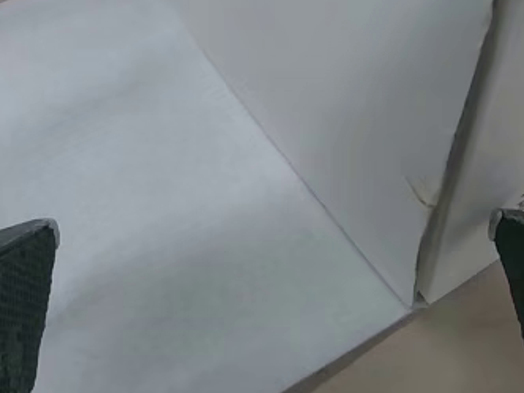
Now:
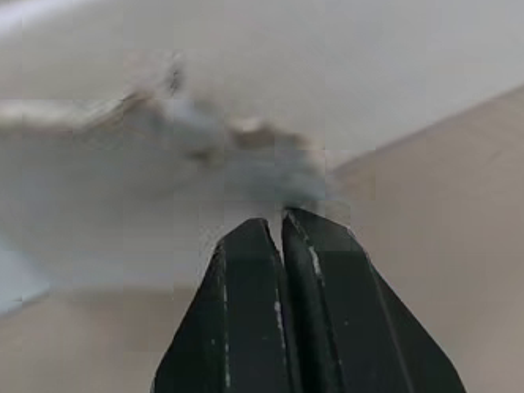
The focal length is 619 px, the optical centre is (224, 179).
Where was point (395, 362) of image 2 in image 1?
on the gripper
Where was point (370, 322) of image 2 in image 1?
on the gripper
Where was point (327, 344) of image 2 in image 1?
on the gripper
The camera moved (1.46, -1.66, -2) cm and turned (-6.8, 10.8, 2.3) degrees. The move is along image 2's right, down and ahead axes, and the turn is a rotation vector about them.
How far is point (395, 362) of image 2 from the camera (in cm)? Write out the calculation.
Match in image 1: it moves with the camera, so can't triangulate
Estimated depth ≈ 6.4 cm
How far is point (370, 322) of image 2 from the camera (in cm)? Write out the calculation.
Match in image 1: it moves with the camera, so can't triangulate
Estimated depth ≈ 6.7 cm
